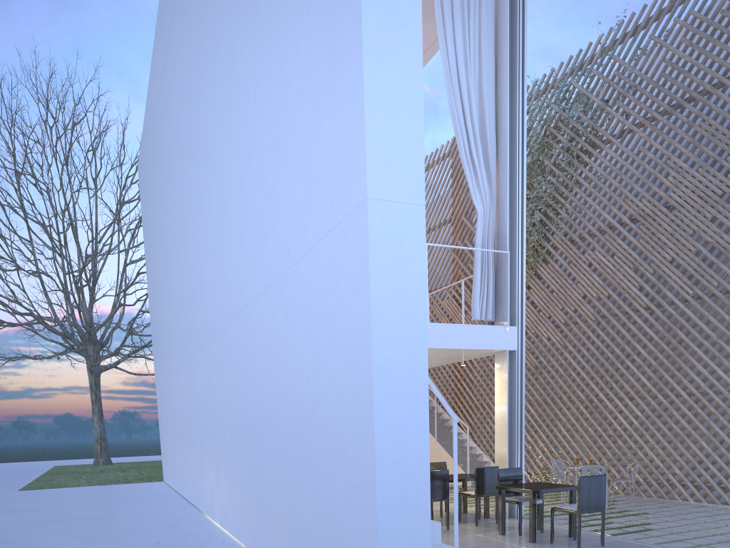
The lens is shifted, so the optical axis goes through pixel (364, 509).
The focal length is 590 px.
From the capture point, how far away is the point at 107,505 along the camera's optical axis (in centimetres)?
611

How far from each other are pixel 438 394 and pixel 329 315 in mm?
665

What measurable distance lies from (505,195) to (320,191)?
8.42 feet

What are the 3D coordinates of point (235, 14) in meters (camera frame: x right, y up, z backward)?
(-0.62, 2.37, -2.81)

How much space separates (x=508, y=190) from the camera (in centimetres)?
403

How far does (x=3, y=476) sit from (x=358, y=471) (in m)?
11.5

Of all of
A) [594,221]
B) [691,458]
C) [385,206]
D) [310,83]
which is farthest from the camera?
[594,221]

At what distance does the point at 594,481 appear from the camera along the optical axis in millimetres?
3257

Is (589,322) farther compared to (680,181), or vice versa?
(589,322)

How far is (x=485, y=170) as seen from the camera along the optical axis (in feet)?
13.5

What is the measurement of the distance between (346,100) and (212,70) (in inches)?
87.1

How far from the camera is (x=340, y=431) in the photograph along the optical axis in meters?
2.04

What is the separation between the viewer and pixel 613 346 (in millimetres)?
5463

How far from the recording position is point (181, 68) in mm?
4287

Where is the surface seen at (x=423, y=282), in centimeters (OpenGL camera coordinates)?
(18, 70, -179)

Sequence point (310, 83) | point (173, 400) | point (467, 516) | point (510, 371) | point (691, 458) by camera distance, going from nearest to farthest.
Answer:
1. point (310, 83)
2. point (510, 371)
3. point (467, 516)
4. point (691, 458)
5. point (173, 400)

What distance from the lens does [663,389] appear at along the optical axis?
509cm

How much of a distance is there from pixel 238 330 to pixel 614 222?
12.9 ft

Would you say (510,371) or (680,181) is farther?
(680,181)

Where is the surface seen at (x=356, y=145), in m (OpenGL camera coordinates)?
(-0.03, 1.07, -1.73)

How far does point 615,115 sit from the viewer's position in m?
5.21

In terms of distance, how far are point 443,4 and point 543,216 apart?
8.50ft

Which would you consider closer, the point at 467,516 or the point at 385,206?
the point at 385,206
